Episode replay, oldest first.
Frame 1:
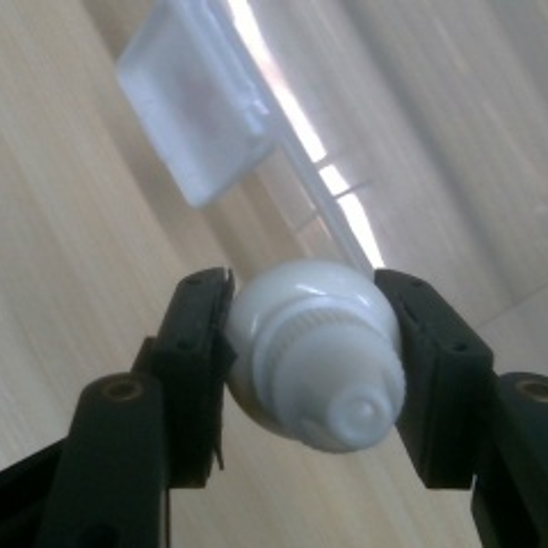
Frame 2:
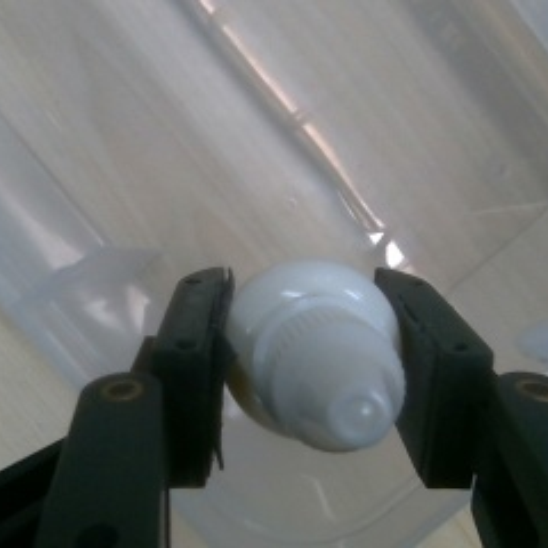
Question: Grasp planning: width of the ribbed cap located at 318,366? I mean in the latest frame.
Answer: 22 mm

